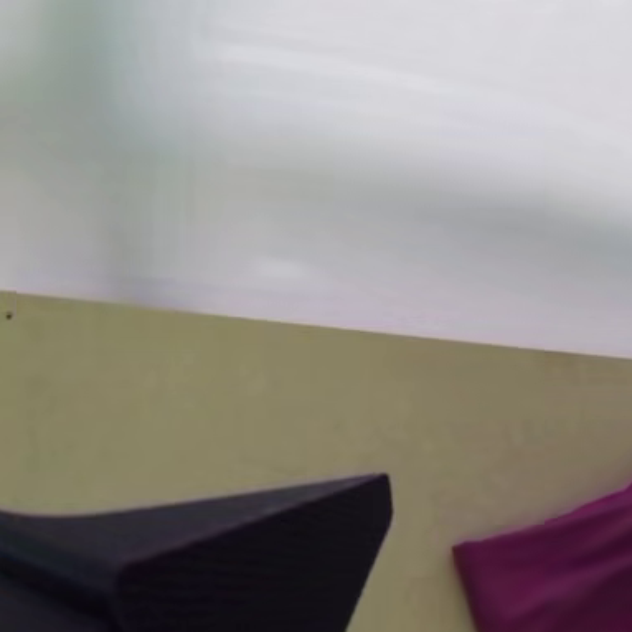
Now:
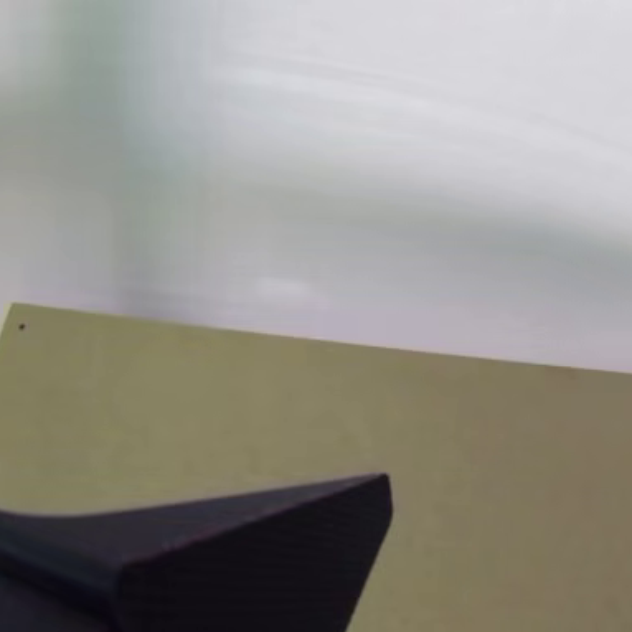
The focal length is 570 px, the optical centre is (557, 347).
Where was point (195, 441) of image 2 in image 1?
[185, 431]
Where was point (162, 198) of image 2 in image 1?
[150, 181]
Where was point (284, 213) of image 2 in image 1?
[275, 195]
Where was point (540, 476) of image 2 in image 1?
[539, 465]
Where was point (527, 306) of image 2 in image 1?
[526, 289]
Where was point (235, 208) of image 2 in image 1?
[224, 190]
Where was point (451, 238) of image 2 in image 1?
[448, 220]
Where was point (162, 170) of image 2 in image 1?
[149, 152]
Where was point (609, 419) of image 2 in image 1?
[610, 406]
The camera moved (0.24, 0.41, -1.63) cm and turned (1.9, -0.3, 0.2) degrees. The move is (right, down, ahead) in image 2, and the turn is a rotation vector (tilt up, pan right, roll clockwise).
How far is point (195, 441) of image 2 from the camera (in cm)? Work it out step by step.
In image 1: (185, 431)
Lens distortion: too large to triangulate
Depth by eye ≈ 40.0 cm
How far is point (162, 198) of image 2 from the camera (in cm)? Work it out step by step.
In image 1: (150, 181)
Lens distortion: too large to triangulate
Depth by eye ≈ 39.3 cm
